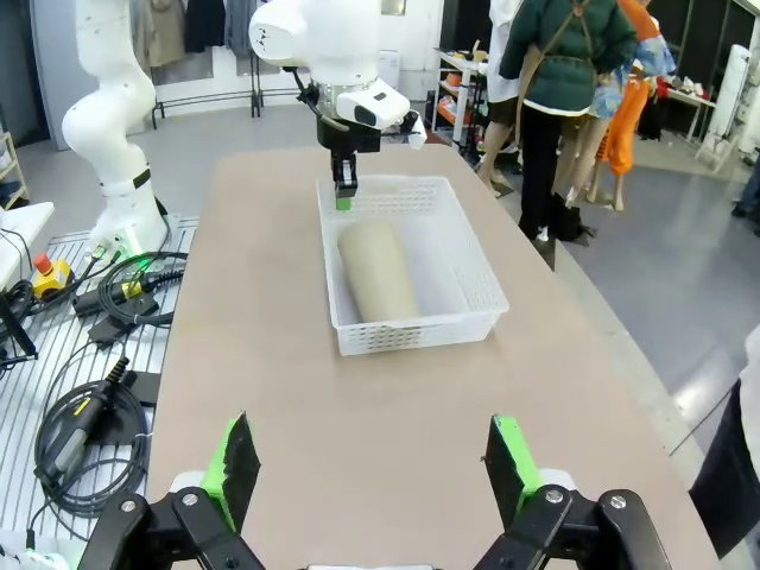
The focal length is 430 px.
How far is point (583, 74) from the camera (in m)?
1.566
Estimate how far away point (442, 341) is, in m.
0.537
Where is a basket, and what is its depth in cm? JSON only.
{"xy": [418, 335], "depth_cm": 51.1}
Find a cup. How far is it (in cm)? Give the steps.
Position in the image: (374, 277)
Endpoints: (348, 280), (405, 264)
Size in the image = √((405 - 348)² + (280 - 264)²) = 59 px
True size ≈ 7.3 cm
Distance from the camera = focal length × true size / size in the image = 430 × 7.3 / 59 = 53.2 cm
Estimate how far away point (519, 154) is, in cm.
287.2
